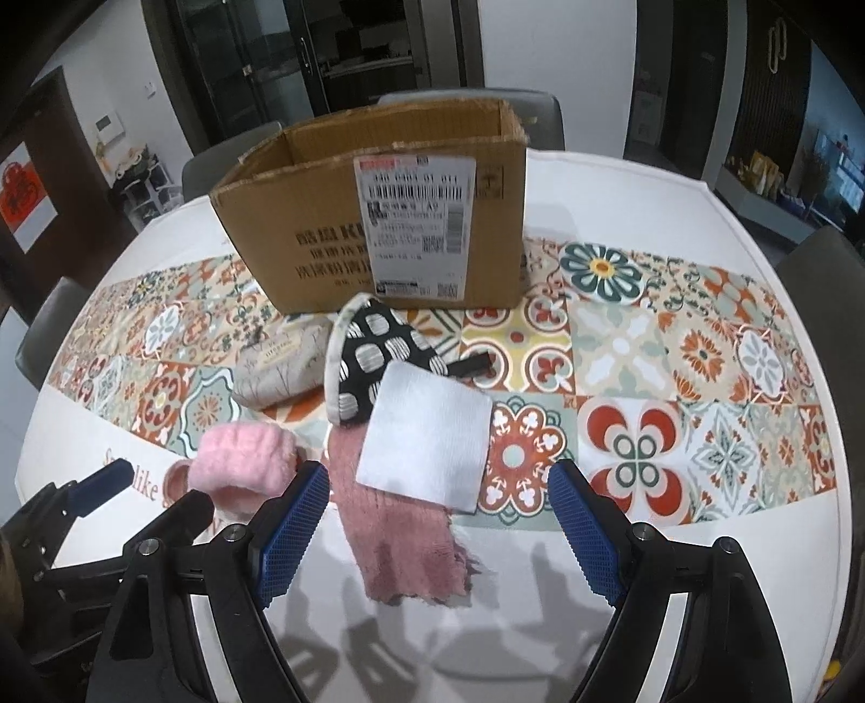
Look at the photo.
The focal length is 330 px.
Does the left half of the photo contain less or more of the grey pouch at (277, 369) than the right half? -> more
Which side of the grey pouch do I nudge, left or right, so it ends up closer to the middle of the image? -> left
